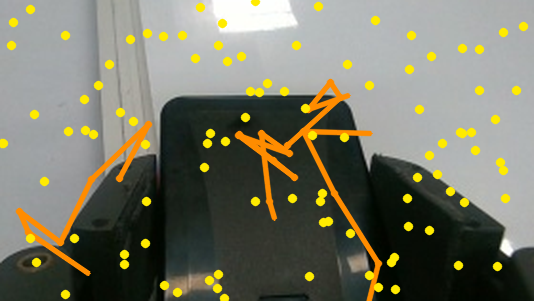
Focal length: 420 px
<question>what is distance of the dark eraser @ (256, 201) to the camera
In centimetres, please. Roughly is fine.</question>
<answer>~9 centimeters</answer>
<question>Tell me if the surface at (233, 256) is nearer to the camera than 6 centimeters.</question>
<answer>no</answer>
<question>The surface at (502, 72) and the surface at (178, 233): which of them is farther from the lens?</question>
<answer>the surface at (502, 72)</answer>
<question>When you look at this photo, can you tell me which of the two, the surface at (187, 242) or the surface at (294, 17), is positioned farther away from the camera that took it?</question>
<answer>the surface at (294, 17)</answer>
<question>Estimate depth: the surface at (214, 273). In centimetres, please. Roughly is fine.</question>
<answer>~8 centimeters</answer>
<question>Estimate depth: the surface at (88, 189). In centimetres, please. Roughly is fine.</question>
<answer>~13 centimeters</answer>
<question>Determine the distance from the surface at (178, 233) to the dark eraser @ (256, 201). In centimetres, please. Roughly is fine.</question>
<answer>~2 centimeters</answer>
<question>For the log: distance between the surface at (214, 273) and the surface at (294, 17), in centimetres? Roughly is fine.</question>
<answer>~13 centimeters</answer>
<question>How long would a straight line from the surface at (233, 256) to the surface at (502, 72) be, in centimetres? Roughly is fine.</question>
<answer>~14 centimeters</answer>
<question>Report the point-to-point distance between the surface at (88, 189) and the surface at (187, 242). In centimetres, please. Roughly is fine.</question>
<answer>~7 centimeters</answer>
